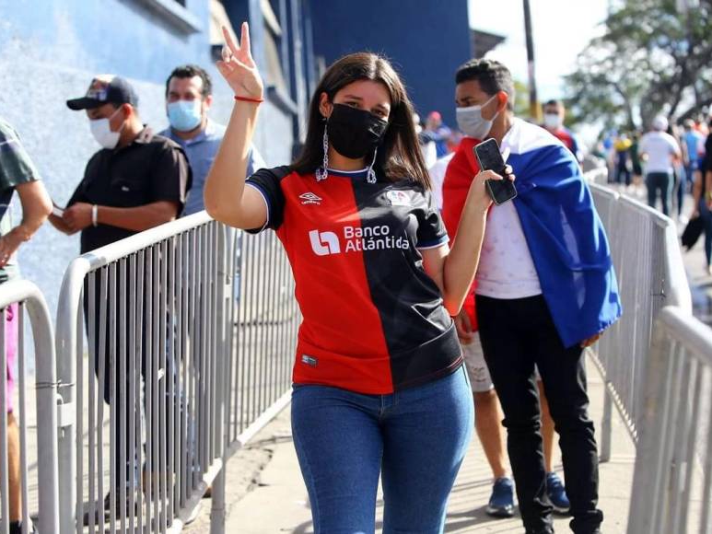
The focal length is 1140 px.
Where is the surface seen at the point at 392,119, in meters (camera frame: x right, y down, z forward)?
(0.11, -0.45, 3.43)

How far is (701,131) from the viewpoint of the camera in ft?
97.6

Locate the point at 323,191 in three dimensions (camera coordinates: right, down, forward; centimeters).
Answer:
(-9, -22, 329)

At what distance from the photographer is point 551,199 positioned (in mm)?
4429

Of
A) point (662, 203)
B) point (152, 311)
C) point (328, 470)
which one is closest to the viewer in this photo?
point (328, 470)

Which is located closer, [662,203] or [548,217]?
[548,217]

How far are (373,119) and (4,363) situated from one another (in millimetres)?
1229

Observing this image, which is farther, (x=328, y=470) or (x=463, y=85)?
(x=463, y=85)

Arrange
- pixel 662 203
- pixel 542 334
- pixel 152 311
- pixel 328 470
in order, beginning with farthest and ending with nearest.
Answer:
1. pixel 662 203
2. pixel 542 334
3. pixel 152 311
4. pixel 328 470

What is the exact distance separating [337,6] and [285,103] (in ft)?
26.8

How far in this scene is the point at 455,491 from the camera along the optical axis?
5.66 metres

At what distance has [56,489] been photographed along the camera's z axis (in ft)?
9.86

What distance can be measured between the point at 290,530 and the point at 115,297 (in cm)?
199

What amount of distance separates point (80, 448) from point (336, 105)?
123 cm

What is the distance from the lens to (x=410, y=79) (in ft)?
94.9

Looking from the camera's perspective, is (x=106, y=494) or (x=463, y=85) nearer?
(x=106, y=494)

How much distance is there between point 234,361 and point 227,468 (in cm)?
109

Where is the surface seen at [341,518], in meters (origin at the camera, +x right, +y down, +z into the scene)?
(-0.04, 0.66, 3.00)

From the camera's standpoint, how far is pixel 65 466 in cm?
304

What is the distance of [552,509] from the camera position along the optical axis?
4590mm

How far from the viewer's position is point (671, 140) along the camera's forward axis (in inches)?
698

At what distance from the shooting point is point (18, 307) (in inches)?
112

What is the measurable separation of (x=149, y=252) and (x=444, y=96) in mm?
25970
